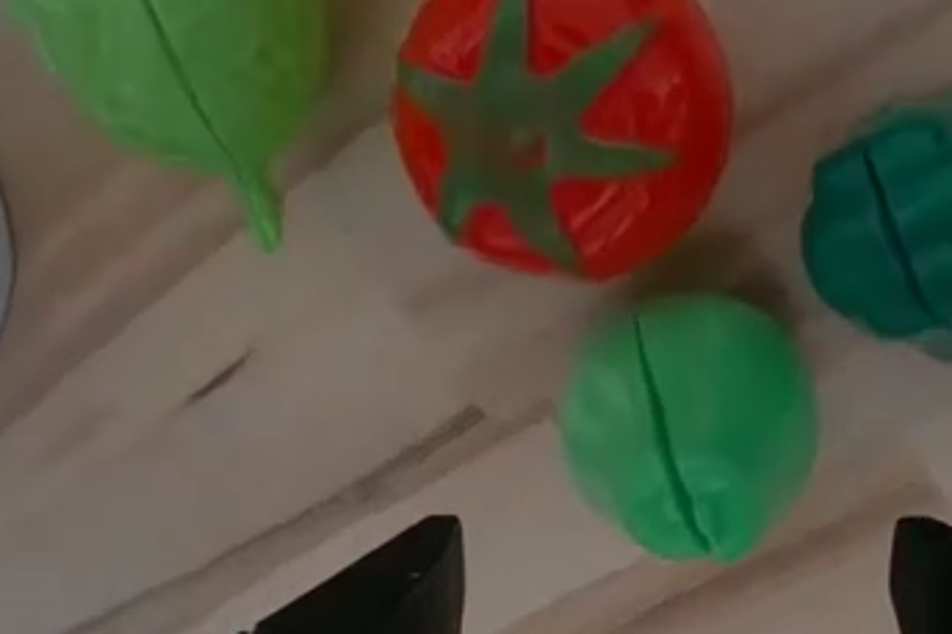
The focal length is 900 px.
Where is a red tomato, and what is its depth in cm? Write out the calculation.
Position in the image: (560, 128)
Edge pixels: (398, 82), (728, 121)
Span in the image = sqrt((728 - 398)^2 + (121 - 82)^2) = 332 px
True span ≈ 5.0 cm
Depth = focal length * true span / span in the image = 900 * 5.0 / 332 = 13.6 cm
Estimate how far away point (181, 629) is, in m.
0.247
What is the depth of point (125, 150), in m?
0.188
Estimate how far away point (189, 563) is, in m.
0.236
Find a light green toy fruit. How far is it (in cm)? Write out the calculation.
Position in the image: (690, 402)
Edge pixels: (593, 338), (789, 500)
Span in the image = sqrt((789 - 593)^2 + (500 - 338)^2) = 254 px
True span ≈ 4.5 cm
Depth = focal length * true span / span in the image = 900 * 4.5 / 254 = 15.9 cm
